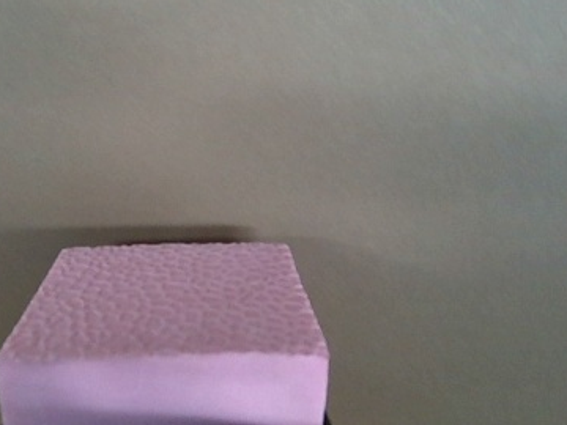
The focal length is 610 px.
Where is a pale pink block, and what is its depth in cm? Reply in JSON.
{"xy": [163, 370], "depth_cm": 10.7}
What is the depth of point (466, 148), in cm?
17.5
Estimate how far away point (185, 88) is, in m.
0.169
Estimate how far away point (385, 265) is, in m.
0.185
